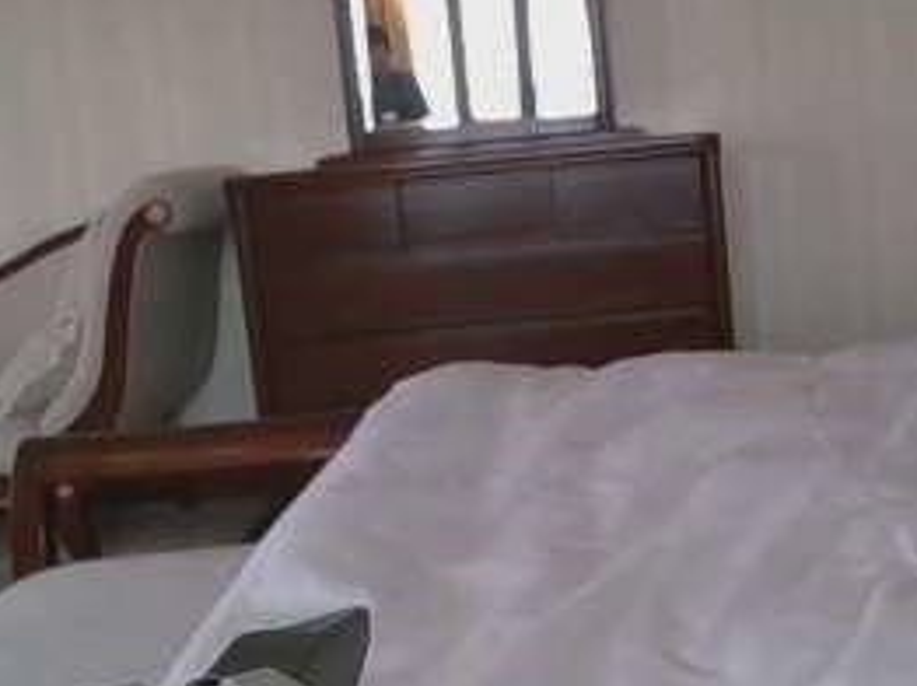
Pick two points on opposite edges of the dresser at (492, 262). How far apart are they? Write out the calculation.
Real span ≈ 112.9 cm
Edges: (246, 296), (718, 231)
Span in pixels = √((718 - 246)² + (296 - 231)²) = 476 px
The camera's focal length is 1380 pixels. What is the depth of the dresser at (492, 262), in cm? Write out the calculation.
Depth = focal length · real span / span in pixels = 1380 · 112.9 / 476 = 327.3 cm
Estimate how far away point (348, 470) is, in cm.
126.4
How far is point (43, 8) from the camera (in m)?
3.621
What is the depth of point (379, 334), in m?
3.282
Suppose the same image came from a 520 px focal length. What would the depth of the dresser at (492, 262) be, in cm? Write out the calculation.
Depth = focal length · real span / span in pixels = 520 · 112.9 / 476 = 123.3 cm
